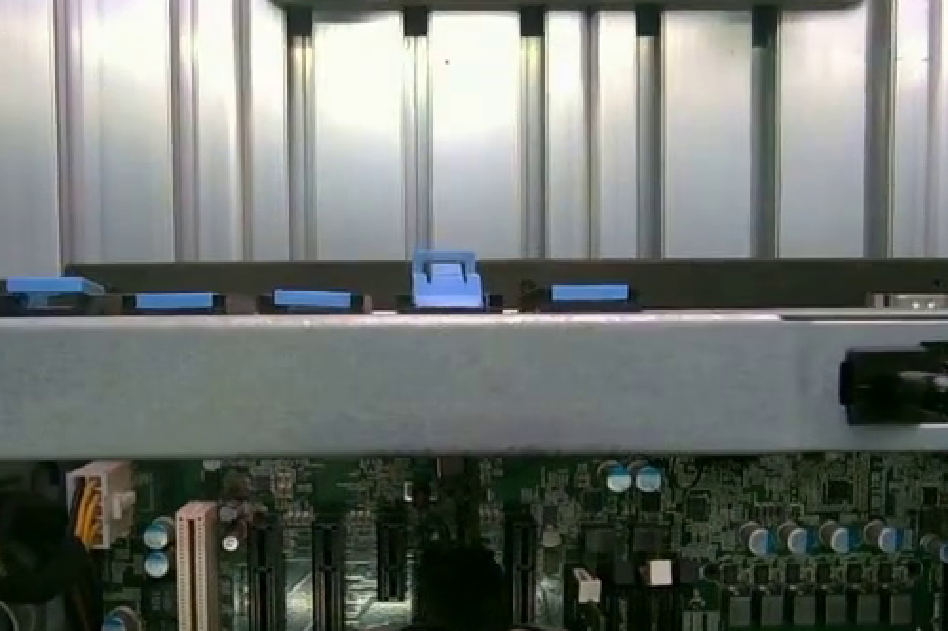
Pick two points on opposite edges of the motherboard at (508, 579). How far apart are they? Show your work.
Actual span ≈ 27.3 cm
Opposite edges: (104, 586), (941, 572)
Span in pixels = √((941 − 104)² + (586 − 572)²) = 837 px
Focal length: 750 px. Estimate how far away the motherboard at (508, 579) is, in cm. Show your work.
Depth = focal length × actual span ÷ span in pixels = 750 × 27.3 ÷ 837 = 24.5 cm
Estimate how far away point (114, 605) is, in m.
0.241
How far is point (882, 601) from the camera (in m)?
0.241
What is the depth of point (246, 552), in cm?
24.1
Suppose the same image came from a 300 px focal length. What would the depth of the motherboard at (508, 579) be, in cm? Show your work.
Depth = focal length × actual span ÷ span in pixels = 300 × 27.3 ÷ 837 = 9.8 cm
